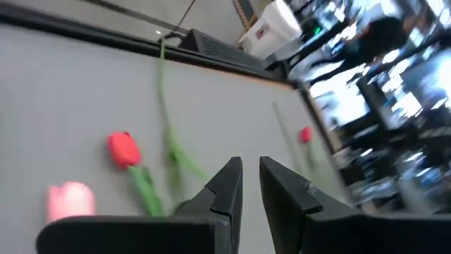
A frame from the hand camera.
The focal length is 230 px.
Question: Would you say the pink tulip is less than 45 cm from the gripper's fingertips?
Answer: Yes

